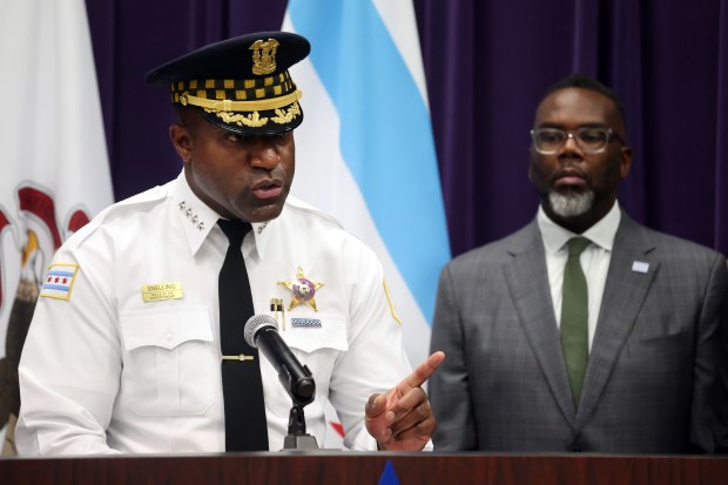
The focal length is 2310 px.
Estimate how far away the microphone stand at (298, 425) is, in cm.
335.0
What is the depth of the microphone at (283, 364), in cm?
338.7
